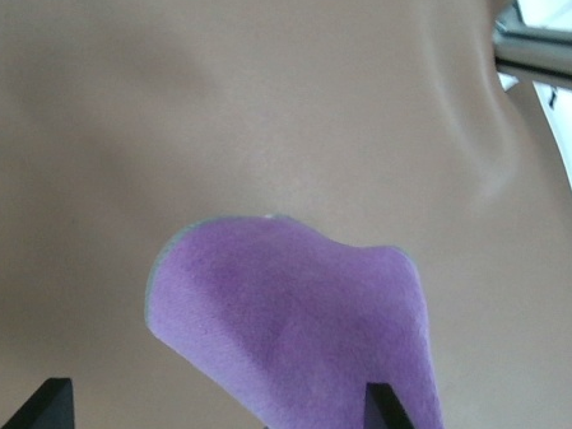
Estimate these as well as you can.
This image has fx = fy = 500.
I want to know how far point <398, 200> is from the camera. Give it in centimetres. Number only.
58.8
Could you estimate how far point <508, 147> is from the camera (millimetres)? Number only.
609
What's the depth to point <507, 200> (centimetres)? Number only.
64.5
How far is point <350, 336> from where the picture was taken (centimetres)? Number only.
18.3
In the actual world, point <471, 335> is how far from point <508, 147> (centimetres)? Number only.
28.5
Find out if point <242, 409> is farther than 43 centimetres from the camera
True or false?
true
